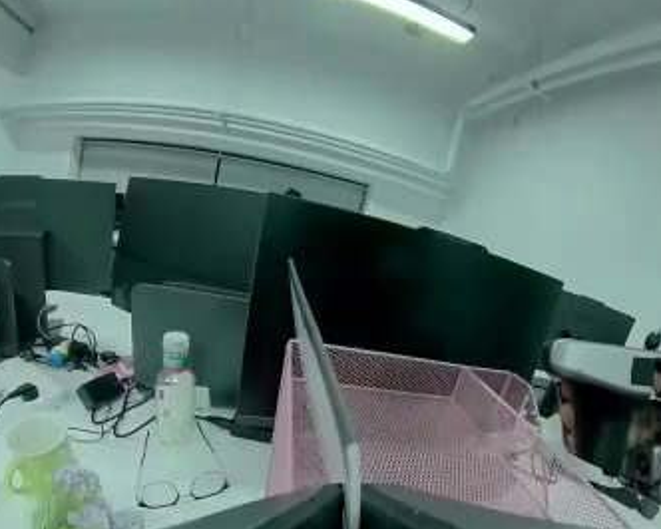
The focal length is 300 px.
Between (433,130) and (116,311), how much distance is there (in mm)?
3392

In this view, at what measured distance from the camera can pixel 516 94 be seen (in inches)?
95.78

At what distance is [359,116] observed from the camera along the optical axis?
3126mm

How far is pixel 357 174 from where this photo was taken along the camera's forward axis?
338.9cm

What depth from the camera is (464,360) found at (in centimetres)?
42.9

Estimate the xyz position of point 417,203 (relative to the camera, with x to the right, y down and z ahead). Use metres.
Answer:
(1.013, -0.743, 3.563)

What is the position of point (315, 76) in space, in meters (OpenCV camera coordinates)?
(-0.158, -1.943, 2.998)

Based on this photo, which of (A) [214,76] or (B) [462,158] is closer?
(A) [214,76]

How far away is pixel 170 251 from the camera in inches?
28.54

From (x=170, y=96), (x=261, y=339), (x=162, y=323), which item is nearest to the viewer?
(x=261, y=339)

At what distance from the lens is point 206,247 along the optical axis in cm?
70.5

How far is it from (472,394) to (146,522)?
461 mm

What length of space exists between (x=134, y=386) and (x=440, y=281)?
63.2 centimetres

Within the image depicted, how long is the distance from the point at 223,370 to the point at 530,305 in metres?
0.582

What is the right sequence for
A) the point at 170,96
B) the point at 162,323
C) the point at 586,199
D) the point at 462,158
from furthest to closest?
the point at 462,158, the point at 170,96, the point at 586,199, the point at 162,323

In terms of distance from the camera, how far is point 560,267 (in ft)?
6.610

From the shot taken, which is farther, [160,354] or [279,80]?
[279,80]

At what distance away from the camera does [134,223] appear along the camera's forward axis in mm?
751

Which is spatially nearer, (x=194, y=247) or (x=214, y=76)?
(x=194, y=247)

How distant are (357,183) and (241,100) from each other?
153.2 cm

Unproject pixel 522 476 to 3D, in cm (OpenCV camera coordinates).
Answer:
(17.6, 18.2, 19.6)

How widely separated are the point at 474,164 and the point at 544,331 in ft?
10.807

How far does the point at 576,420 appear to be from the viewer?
171 mm
